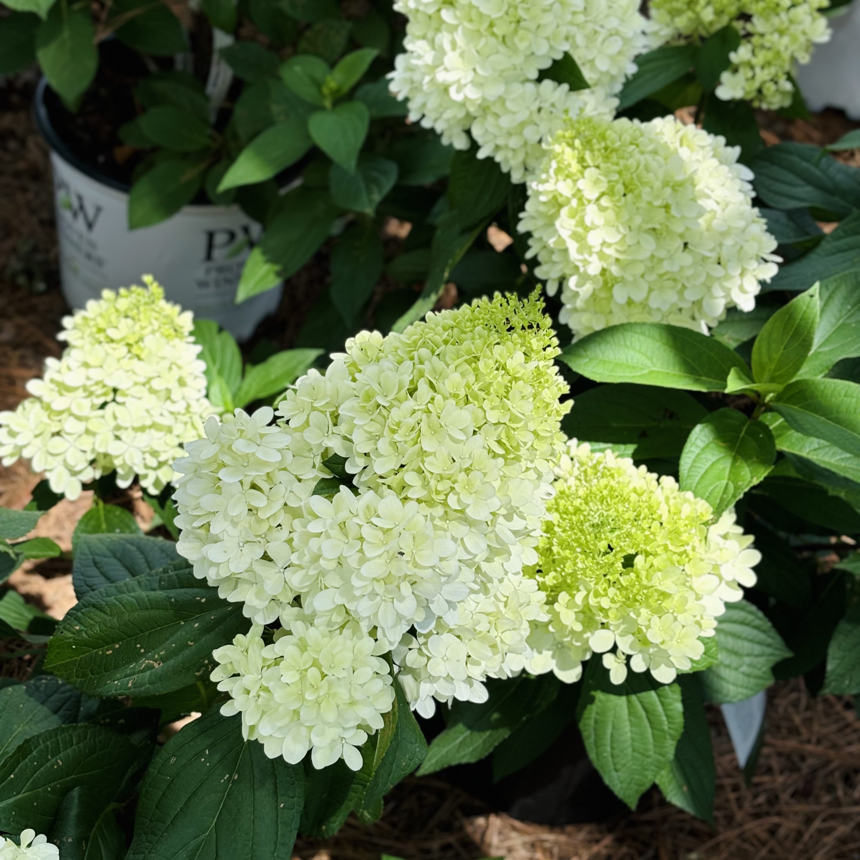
### Which is the closer of the two, the spot at pixel (110, 394) or the spot at pixel (576, 532)?
The spot at pixel (576, 532), it seems.

### Which is the closer of the two, the large ovate leaf at (143, 636) or the spot at pixel (105, 393)?
The large ovate leaf at (143, 636), it seems.

### Which is the closer of the two, the lime green flower cluster at (632, 571) or the spot at pixel (846, 655)?
The lime green flower cluster at (632, 571), it seems.

### How far is the lime green flower cluster at (632, 571) away from the large ovate leaf at (143, 636) in centimeters?
Best guess: 24.5 cm.

### Between the spot at pixel (576, 532) and the spot at pixel (110, 394), how far is it in centimeters?
29.7 cm

